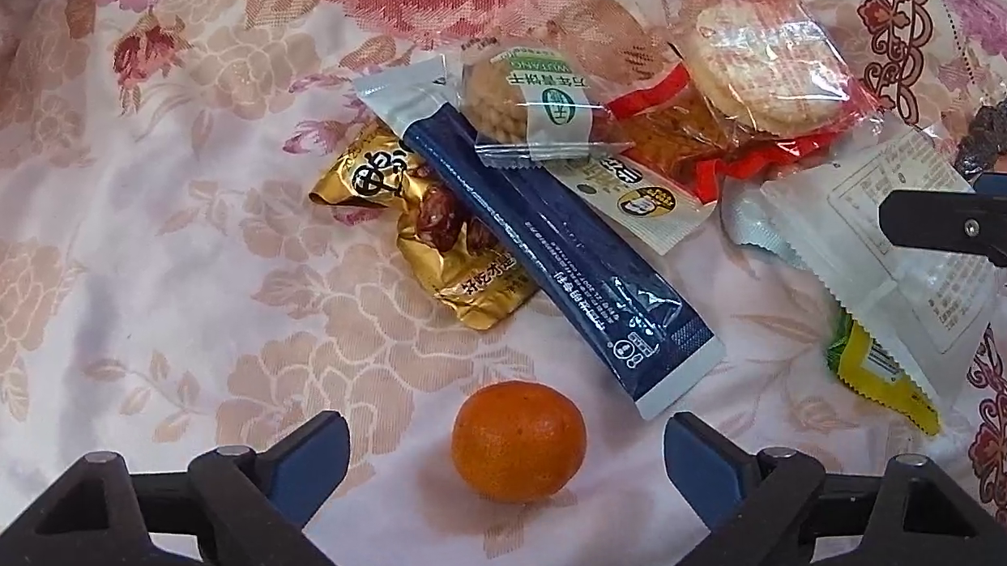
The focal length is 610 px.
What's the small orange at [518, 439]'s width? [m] It measures about 0.038 m.
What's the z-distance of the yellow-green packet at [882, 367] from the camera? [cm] Maybe 18.9 cm.
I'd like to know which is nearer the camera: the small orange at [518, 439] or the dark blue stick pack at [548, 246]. The small orange sits closer.
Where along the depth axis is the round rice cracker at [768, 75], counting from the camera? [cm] Approximately 22.4 cm.
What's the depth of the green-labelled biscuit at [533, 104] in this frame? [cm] Approximately 20.9 cm.
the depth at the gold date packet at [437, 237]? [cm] 21.6 cm.
